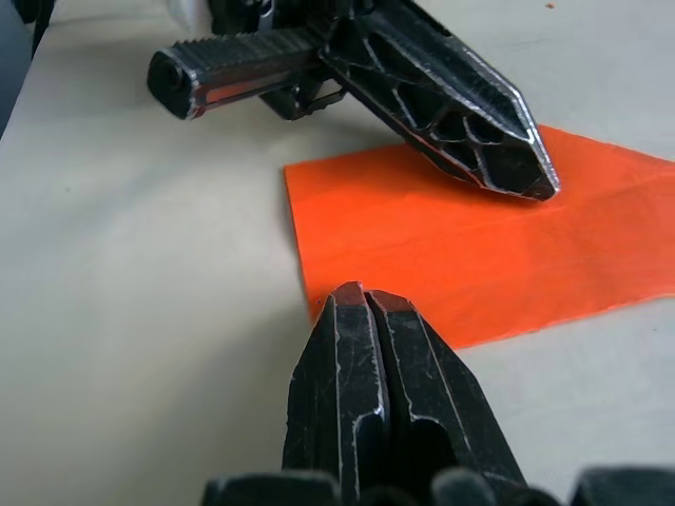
(1) Next: the point at (478, 324) or the point at (393, 195), which is closer to the camera?
a: the point at (393, 195) b: the point at (478, 324)
Solution: b: the point at (478, 324)
(2) I'm trying to tell which is farther from the camera, the point at (237, 308) or the point at (257, 177).
a: the point at (257, 177) b: the point at (237, 308)
Solution: a: the point at (257, 177)
(3) Depth reading at the point at (142, 373)?
a: 2.2 cm b: 6.2 cm c: 3.7 cm d: 10.2 cm
Solution: d: 10.2 cm
(4) the depth at the point at (248, 200)?
a: 13.3 cm b: 20.9 cm
Solution: a: 13.3 cm
(5) What is the depth value of the point at (277, 166)?
a: 50.5 cm b: 13.9 cm c: 96.2 cm d: 26.5 cm
Solution: b: 13.9 cm
(6) distance from the point at (393, 195) to the point at (257, 177)?
a: 2.3 cm b: 1.2 cm c: 0.6 cm d: 4.6 cm
Solution: d: 4.6 cm
(7) How far apart are the point at (237, 308) and the point at (248, 200) in real space, point to point?
a: 8.0 cm b: 3.8 cm
Solution: b: 3.8 cm
(8) need distance the point at (277, 166) to the point at (142, 373)
a: 7.6 cm b: 23.2 cm c: 13.2 cm d: 40.7 cm
Solution: a: 7.6 cm
